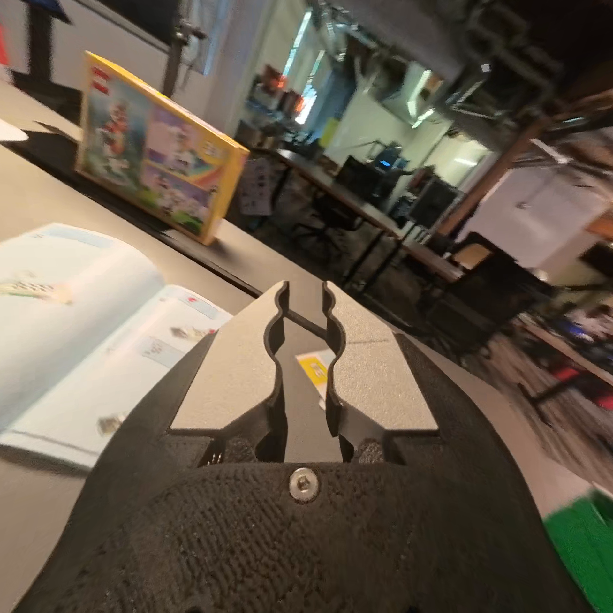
Between point 188,428 and point 146,68, which is at greater depth? Point 146,68.
Which of the two, point 284,45 or point 151,566, is further from the camera? Point 284,45.
What distance separates point 129,360 from the camera, in millimeters? Roughly 198 mm.
